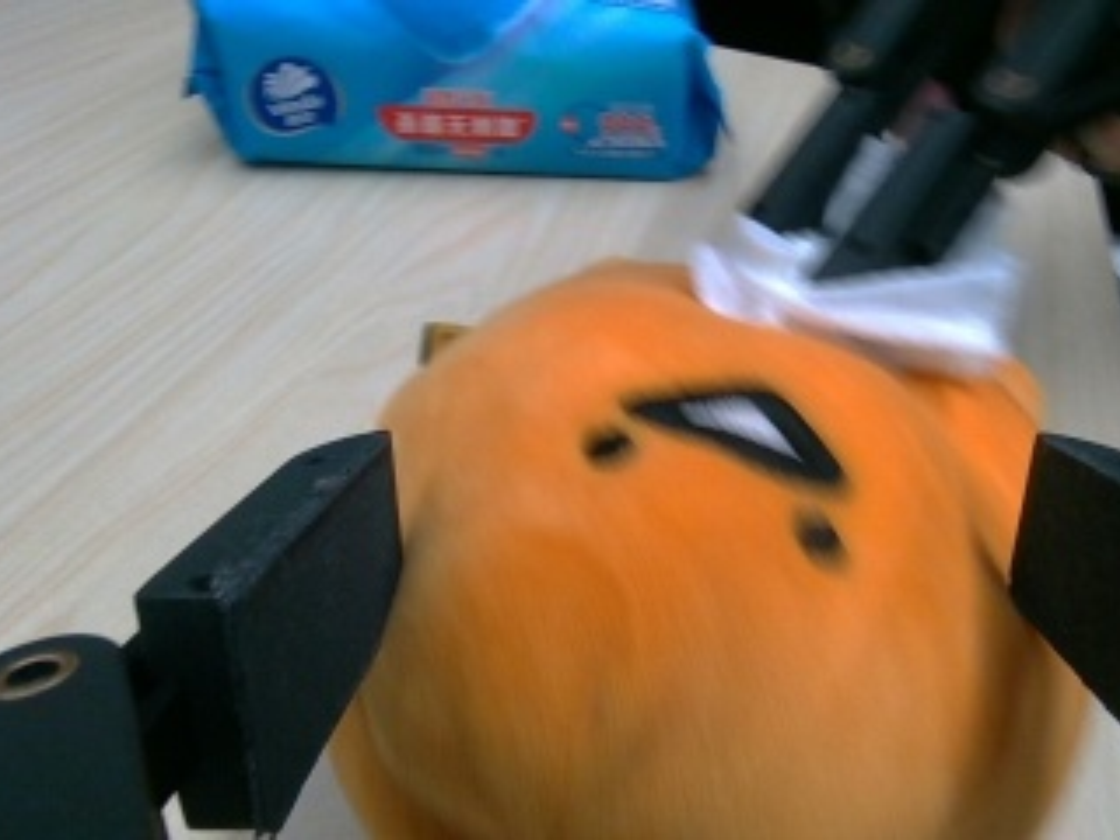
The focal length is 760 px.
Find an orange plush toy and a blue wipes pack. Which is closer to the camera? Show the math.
Orange plush toy: pixel (722, 579), depth ≈ 8.6 cm
Blue wipes pack: pixel (460, 89), depth ≈ 29.3 cm
Comparison: 8.6 < 29.3
Answer: orange plush toy
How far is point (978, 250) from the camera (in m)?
0.13
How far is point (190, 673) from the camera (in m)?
0.06
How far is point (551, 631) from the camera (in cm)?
8.5
